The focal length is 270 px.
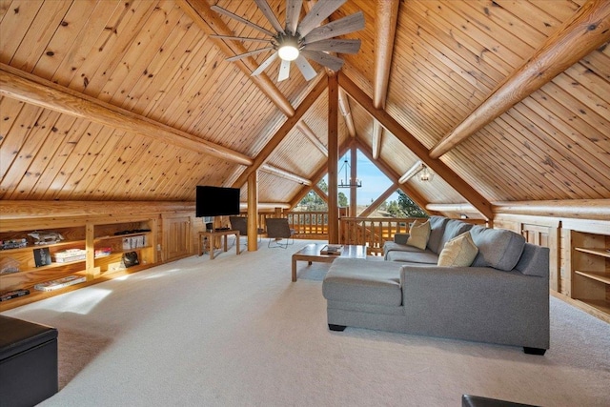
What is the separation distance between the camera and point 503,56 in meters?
2.30

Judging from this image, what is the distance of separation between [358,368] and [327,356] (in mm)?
240

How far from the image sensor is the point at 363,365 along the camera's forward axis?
1.87 m

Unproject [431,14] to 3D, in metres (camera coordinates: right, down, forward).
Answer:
(1.16, -1.74, 2.52)

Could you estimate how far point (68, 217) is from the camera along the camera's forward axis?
357 centimetres

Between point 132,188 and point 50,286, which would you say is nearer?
point 50,286

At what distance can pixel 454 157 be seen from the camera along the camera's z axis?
463 centimetres

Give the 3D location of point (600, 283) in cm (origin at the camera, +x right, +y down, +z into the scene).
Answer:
(320, 87, 296)

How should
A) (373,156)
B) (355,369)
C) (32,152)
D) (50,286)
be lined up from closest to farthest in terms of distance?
(355,369), (32,152), (50,286), (373,156)

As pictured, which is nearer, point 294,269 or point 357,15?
point 357,15

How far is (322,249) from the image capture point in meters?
4.30

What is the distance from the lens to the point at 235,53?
11.6ft

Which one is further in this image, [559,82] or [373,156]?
[373,156]

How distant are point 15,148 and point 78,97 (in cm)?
75

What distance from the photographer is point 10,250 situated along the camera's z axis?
9.83ft

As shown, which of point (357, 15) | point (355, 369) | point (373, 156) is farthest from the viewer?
point (373, 156)

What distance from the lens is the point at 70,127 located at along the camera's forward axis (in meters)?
2.83

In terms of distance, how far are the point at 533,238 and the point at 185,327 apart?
14.8 ft

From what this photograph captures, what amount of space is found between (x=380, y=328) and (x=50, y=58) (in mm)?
3615

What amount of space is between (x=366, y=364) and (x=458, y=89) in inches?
119

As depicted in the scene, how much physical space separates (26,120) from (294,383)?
3.20 m

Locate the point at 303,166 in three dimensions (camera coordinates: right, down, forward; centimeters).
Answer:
(-5, -129, 949)

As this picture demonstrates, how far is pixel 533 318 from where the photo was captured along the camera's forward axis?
2.00 m
